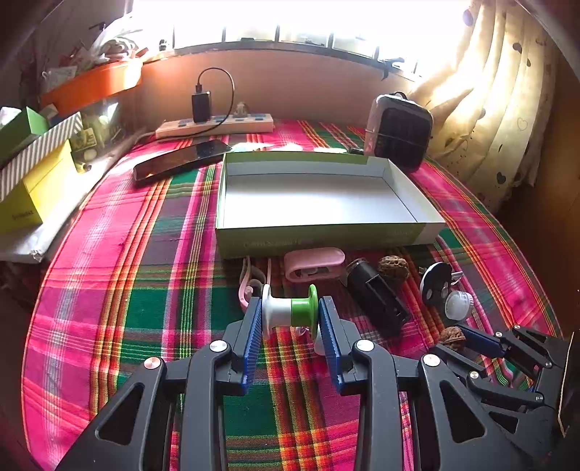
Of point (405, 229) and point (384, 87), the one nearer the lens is point (405, 229).
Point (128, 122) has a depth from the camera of 40.3 cm.
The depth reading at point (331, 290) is 17.9 cm.
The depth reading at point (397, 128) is 29.9 cm.
